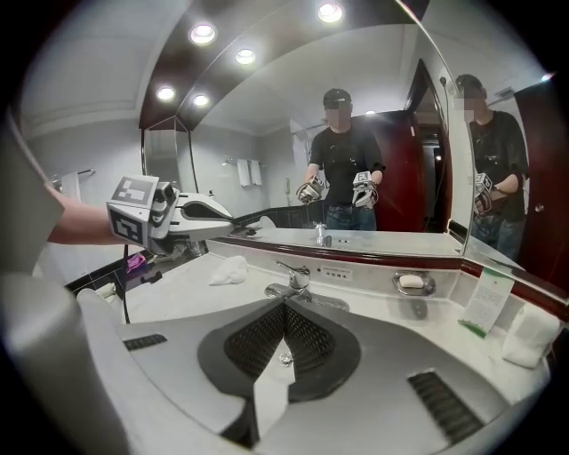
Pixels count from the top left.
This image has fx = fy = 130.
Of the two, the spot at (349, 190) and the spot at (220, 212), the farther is the spot at (349, 190).
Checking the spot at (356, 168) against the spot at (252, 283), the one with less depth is the spot at (252, 283).
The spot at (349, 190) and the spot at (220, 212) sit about ninety-one centimetres from each other.
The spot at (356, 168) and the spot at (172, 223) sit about one hundred centimetres from each other.
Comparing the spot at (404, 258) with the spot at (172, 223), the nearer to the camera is the spot at (172, 223).
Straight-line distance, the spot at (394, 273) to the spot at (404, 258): five centimetres.
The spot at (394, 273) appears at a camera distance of twenty-nine centimetres.
